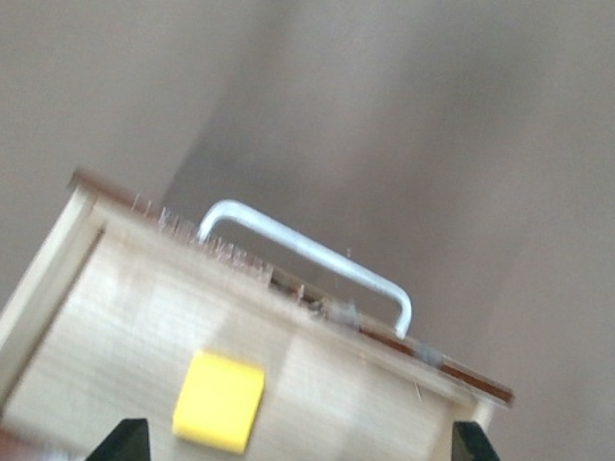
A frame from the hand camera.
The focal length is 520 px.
closer one (the cube at pixel (219, 402), pixel (378, 122)) = The cube at pixel (219, 402)
spatial distance the cube at pixel (219, 402) to pixel (579, 81) = 52 centimeters
pixel (235, 297) or pixel (579, 81) farther away = Pixel (579, 81)
point-to-point distance pixel (443, 97)–pixel (53, 257) = 41 centimeters
pixel (214, 180) distance from viewpoint = 53 centimeters
pixel (53, 257) range from camera = 34 centimeters
direct distance pixel (210, 411)–pixel (214, 180) = 26 centimeters
sensor-to-pixel (210, 411) distance = 34 centimeters
